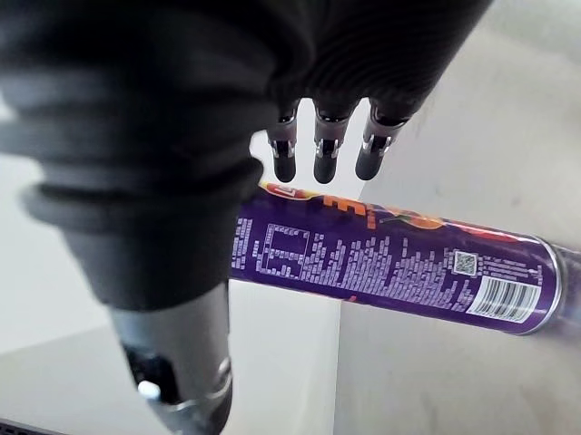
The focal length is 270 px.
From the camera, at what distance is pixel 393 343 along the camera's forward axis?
1.156 feet

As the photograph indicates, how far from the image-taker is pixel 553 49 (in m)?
0.208

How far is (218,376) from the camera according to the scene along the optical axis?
7.4 cm

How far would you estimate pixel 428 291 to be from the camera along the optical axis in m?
0.151

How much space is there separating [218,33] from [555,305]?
211 mm

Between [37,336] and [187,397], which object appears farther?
[37,336]

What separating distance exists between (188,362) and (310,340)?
0.630 m

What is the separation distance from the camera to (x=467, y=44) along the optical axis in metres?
0.341

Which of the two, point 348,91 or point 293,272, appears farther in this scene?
point 293,272

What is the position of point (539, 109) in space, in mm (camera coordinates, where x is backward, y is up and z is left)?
(-209, 90, -198)

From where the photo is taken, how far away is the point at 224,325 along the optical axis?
0.235ft

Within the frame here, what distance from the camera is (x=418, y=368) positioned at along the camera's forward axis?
0.287 metres

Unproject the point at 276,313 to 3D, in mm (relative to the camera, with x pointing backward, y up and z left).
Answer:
(-657, -210, 17)

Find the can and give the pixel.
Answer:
[390,258]

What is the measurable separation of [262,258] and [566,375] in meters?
0.180

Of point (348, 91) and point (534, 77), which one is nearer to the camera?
point (348, 91)

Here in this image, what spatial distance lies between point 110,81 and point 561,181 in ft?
0.829

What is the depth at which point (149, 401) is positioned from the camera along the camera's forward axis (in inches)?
2.79
